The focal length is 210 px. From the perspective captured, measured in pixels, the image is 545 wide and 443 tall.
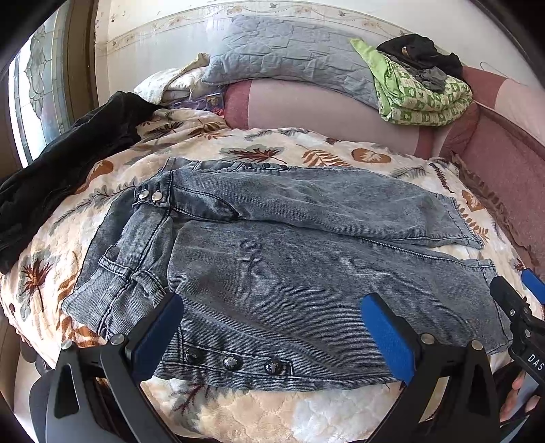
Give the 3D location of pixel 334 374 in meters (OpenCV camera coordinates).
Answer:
(0.050, 0.111, 0.134)

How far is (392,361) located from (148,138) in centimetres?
68.7

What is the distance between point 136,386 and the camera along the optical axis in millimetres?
41

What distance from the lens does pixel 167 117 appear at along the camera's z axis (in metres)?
0.586

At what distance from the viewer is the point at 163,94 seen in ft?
1.828

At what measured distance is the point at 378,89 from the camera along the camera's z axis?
484 mm

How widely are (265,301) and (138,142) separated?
59.5 centimetres

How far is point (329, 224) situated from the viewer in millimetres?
253

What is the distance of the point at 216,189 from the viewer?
24.6 cm

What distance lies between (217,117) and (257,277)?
0.632 metres

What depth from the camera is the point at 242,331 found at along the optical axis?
6.01 inches

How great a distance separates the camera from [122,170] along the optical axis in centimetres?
35.9

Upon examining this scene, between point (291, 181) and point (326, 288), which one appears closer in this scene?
point (326, 288)

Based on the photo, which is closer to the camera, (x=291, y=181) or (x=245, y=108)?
(x=291, y=181)

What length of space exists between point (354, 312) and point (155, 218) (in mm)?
250

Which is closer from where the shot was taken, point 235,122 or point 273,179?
point 273,179

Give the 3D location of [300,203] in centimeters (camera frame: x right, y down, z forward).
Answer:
(3.5, -3.8, 25.3)

